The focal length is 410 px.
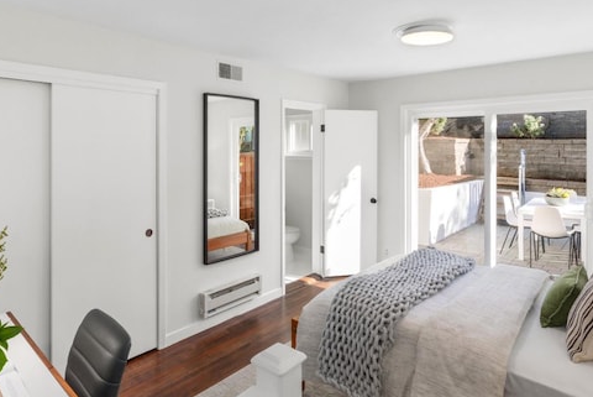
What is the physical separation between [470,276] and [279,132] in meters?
2.22

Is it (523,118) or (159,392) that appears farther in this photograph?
(523,118)

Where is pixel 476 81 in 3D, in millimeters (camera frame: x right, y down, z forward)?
(1836, -1216, 4373)

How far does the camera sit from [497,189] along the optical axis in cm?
449

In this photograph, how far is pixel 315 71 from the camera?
4.41 metres

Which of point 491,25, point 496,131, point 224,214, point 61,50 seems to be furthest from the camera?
point 496,131

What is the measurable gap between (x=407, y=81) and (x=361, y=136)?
0.81m

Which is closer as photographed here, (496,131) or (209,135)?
(209,135)

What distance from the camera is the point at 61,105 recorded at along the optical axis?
254 cm

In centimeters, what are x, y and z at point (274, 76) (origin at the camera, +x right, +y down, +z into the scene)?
(-23, -125, 414)

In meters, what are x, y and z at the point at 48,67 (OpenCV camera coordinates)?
(-1.58, -0.83, 2.45)

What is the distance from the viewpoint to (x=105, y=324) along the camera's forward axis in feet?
5.17

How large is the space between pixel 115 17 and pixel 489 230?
4.07m

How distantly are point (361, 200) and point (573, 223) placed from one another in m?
2.07

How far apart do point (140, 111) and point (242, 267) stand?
69.5 inches

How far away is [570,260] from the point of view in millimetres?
4105

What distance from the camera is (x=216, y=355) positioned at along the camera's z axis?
10.4 ft

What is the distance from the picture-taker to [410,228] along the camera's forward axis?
16.5 ft

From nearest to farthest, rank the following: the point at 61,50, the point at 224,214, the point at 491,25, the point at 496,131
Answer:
the point at 61,50, the point at 491,25, the point at 224,214, the point at 496,131

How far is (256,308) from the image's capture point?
13.5ft

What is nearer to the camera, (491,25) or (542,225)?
(491,25)

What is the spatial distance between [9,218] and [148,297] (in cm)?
118

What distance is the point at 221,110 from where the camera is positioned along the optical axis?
357cm
